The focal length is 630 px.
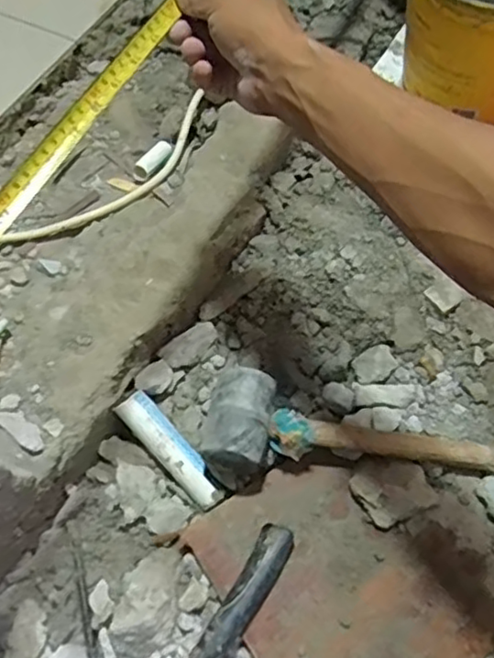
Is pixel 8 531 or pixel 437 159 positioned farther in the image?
pixel 8 531

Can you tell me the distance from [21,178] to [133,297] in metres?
0.270

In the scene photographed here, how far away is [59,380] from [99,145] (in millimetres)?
329

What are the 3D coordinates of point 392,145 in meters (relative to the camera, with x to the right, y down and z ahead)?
(0.083, -0.105, 0.349)

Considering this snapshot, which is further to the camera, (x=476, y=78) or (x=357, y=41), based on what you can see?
(x=357, y=41)

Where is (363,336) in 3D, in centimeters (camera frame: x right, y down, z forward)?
(12.9, 0.8, 69.1)

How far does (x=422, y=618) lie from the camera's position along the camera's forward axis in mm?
566

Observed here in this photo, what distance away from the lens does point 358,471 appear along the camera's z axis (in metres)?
0.632

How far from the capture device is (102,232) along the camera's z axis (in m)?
0.735

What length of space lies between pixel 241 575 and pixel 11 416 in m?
0.257

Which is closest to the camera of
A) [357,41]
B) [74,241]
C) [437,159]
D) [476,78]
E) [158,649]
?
[437,159]

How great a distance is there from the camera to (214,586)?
592 millimetres

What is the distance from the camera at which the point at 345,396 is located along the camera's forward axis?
0.660 meters

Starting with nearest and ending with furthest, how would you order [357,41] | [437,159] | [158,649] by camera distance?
[437,159]
[158,649]
[357,41]

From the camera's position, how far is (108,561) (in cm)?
61.4

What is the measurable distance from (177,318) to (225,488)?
0.183 meters

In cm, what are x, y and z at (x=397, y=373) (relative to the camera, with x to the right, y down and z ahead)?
(16.3, 4.8, 67.4)

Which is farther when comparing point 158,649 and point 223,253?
point 223,253

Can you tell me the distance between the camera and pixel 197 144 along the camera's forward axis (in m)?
0.792

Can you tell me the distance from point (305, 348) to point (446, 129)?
398 mm

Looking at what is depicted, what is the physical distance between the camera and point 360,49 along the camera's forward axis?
0.813 m

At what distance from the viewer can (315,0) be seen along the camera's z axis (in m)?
0.845

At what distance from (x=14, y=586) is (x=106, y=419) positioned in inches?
6.52
